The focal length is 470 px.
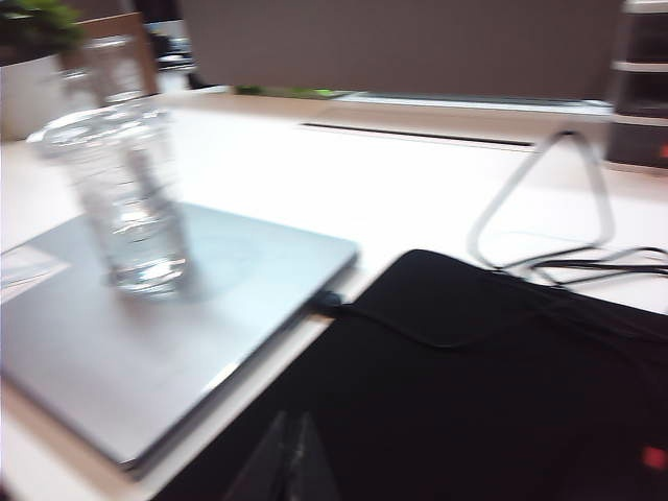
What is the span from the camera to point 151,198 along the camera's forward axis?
0.339m

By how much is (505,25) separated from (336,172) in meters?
0.306

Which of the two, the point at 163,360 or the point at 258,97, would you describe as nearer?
the point at 163,360

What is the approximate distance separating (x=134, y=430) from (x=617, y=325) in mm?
290

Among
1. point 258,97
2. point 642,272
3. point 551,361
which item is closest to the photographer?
point 551,361

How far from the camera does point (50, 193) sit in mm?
638

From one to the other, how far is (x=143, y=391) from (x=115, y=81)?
793 mm

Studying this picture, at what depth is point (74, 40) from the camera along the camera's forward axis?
917mm

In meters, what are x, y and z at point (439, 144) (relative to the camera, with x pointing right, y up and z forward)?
(0.129, 0.135, 0.614)

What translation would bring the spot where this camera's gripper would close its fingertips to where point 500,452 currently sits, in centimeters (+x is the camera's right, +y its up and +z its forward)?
(8.7, -6.2, 13.7)

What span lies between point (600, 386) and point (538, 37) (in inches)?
20.20

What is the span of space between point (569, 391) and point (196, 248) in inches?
12.08

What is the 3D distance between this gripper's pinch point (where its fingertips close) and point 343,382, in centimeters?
19.2

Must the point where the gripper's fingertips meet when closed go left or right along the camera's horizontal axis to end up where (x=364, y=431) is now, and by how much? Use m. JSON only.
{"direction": "right", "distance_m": 0.022}

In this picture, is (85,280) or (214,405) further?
(85,280)

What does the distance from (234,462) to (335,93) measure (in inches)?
30.40

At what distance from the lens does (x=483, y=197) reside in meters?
0.475

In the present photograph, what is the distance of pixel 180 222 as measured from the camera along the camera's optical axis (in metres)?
0.369

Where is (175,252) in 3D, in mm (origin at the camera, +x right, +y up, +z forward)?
(-130, -2, 376)

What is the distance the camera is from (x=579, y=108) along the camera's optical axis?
656mm

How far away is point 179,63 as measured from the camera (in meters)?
1.277

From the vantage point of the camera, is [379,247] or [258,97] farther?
[258,97]

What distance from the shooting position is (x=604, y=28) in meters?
0.569

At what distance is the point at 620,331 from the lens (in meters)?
0.291

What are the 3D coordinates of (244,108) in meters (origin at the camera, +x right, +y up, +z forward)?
(-0.182, 0.269, 0.908)

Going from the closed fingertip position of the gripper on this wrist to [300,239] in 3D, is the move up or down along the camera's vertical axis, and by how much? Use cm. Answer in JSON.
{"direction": "up", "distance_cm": 4.5}

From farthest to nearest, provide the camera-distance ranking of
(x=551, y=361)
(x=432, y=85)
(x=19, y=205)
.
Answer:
1. (x=432, y=85)
2. (x=19, y=205)
3. (x=551, y=361)
